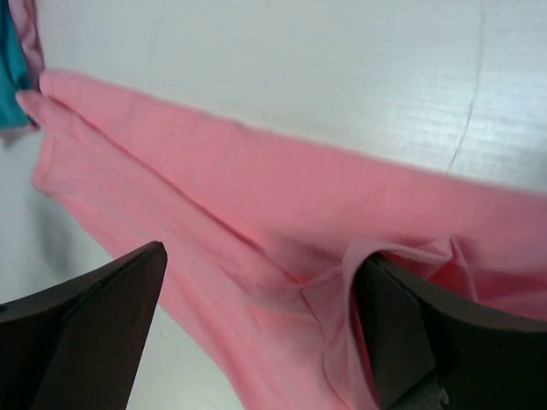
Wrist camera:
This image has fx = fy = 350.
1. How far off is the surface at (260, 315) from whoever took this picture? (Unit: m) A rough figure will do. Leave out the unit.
0.23
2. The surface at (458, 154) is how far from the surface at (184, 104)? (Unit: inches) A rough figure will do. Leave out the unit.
8
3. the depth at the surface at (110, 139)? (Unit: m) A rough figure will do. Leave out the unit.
0.34
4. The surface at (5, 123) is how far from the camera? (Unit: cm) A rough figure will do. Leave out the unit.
45
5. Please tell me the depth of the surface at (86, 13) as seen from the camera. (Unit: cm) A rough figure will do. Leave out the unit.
36
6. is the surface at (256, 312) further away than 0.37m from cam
no
